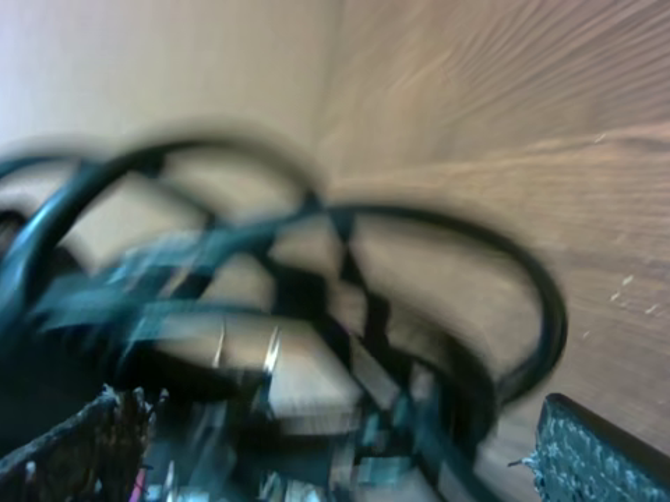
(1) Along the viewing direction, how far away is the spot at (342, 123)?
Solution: About 757 mm from the camera.
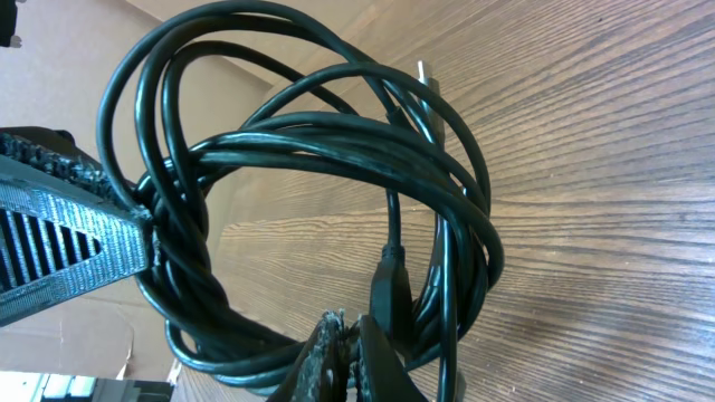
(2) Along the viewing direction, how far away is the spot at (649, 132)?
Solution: About 217 mm from the camera.
